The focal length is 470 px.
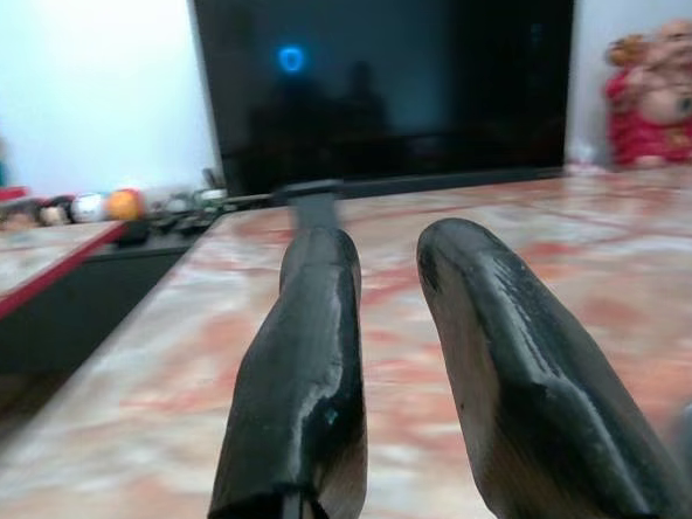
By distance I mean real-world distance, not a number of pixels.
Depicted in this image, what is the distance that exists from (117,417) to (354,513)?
0.299 metres

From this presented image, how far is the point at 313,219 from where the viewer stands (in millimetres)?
662

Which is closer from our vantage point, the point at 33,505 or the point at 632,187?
the point at 33,505

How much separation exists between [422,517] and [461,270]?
7.13 inches

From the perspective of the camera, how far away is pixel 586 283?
1.425ft

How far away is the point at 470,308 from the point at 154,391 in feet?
1.099

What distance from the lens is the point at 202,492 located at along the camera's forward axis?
24.9cm

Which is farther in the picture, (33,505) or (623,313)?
(623,313)

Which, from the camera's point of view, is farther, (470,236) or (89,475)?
(89,475)

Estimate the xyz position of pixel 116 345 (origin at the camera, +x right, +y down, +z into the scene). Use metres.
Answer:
(-0.211, 0.079, 0.435)

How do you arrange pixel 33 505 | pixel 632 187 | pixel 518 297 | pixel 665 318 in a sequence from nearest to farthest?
pixel 518 297, pixel 33 505, pixel 665 318, pixel 632 187

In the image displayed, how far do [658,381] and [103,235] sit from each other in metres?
0.922

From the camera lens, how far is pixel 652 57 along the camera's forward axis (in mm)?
1296

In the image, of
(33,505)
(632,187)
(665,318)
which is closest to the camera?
(33,505)

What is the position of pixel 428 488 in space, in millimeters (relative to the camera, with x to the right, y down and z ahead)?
(40, 112, 231)

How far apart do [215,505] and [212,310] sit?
43.0cm

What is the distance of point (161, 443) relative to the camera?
0.960 feet

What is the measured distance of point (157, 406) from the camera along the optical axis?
332 millimetres

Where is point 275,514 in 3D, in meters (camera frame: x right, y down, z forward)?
(-0.009, 0.034, 0.063)

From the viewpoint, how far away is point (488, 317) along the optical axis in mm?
66

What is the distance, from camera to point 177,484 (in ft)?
0.846

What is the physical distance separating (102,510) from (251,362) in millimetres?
240

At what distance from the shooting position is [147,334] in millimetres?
448
